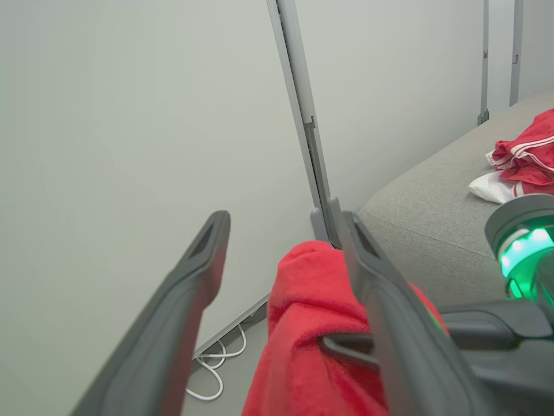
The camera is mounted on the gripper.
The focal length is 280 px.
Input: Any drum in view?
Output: no
Input: What depth does the camera see the light-grey sofa at pixel (432,214) at?
Output: approximately 19.0in
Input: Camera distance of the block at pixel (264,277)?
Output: can't see any block
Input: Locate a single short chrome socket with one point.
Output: not visible
Input: Which one's further back, pixel (156,263) or the cloth at pixel (299,324)?
Output: pixel (156,263)
